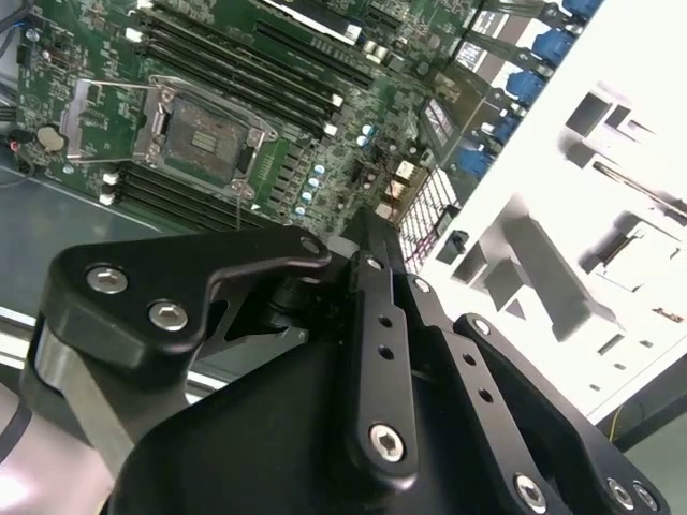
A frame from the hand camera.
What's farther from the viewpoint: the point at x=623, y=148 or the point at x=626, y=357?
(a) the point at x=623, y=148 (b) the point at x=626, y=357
(b) the point at x=626, y=357

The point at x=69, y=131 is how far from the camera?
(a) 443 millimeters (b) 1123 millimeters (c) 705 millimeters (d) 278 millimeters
(d) 278 millimeters

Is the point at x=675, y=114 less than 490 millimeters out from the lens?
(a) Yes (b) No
(a) Yes

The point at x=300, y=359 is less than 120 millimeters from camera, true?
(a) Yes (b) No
(a) Yes

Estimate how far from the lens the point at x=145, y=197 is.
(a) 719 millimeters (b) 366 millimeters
(b) 366 millimeters

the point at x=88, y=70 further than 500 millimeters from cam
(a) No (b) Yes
(a) No

